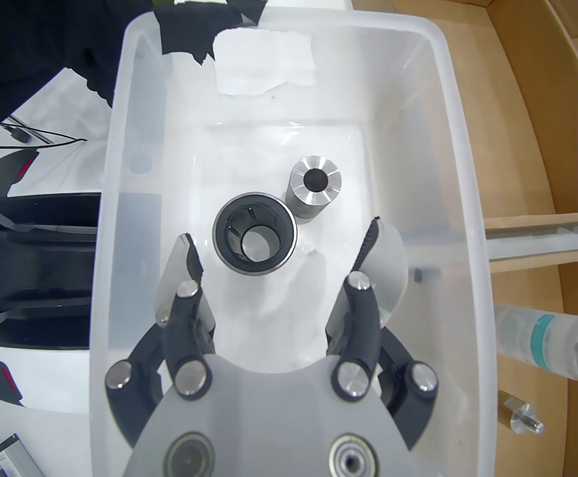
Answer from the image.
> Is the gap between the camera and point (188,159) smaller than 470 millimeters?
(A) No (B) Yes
B
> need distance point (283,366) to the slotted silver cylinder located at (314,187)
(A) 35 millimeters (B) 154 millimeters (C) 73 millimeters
B
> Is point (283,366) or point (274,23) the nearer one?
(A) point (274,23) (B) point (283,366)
A
